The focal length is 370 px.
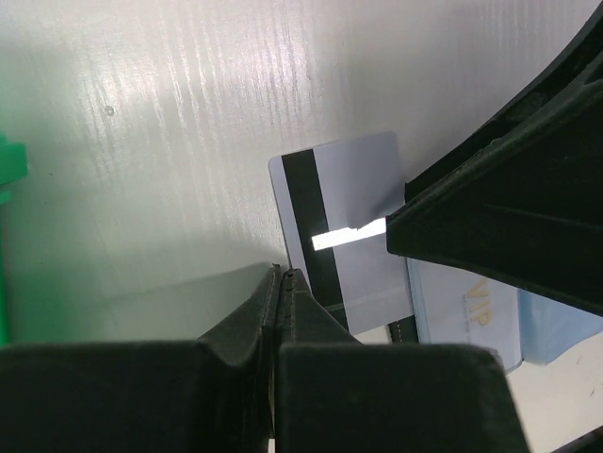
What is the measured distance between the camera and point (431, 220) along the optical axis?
0.12 m

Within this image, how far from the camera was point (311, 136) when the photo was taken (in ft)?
0.47

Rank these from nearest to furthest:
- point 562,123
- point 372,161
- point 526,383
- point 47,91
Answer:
point 562,123, point 47,91, point 372,161, point 526,383

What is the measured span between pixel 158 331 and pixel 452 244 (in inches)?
4.45

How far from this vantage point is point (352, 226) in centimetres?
15.7

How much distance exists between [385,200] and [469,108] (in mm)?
56

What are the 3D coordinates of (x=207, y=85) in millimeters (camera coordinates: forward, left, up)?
(126, 33, 50)

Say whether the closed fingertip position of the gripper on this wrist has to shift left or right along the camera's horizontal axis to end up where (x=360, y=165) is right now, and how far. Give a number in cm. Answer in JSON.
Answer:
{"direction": "right", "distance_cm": 3.0}

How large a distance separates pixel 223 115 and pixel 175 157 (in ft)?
0.07

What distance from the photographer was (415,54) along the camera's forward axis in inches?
5.80

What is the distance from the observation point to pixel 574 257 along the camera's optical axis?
10.4 cm

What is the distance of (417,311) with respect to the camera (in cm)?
16.7

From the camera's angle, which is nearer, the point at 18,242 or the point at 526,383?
the point at 18,242

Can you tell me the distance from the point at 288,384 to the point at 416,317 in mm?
149

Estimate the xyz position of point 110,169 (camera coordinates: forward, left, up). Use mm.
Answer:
(123, 65, 21)

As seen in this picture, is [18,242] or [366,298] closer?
[18,242]

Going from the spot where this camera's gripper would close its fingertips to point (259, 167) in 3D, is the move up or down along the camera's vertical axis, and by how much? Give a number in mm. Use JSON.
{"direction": "up", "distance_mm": 43}

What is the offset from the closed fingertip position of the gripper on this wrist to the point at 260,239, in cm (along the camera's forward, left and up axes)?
(-0.3, 1.1, 1.6)

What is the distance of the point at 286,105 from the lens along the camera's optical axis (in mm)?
136

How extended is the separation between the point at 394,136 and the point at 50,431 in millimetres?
148

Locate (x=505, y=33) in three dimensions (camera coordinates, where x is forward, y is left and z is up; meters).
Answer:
(0.158, -0.087, 0.085)

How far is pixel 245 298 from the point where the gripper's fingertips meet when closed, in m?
0.02

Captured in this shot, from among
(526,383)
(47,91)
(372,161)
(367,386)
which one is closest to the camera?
(367,386)

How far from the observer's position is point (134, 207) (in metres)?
0.13

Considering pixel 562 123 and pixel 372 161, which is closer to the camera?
pixel 562 123

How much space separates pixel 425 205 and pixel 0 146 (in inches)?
4.97

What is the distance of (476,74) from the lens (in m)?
0.16
